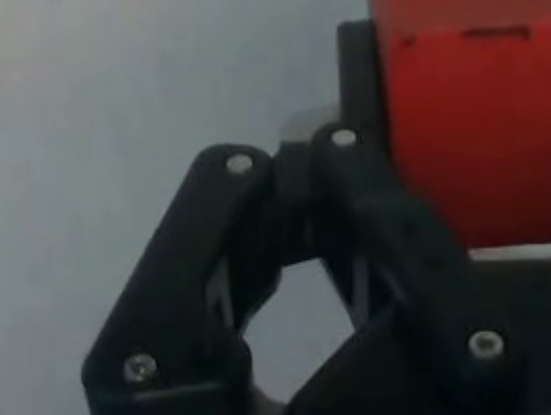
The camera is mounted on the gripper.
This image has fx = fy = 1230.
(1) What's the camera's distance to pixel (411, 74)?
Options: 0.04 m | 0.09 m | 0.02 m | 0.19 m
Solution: 0.19 m
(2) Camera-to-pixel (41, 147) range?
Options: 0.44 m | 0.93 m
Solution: 0.44 m
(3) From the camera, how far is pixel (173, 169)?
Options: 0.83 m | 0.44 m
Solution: 0.44 m
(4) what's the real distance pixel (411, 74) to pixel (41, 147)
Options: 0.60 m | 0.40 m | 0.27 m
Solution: 0.27 m
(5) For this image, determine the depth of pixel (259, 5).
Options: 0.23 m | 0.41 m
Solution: 0.41 m
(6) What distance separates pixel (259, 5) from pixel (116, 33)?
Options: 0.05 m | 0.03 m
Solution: 0.05 m
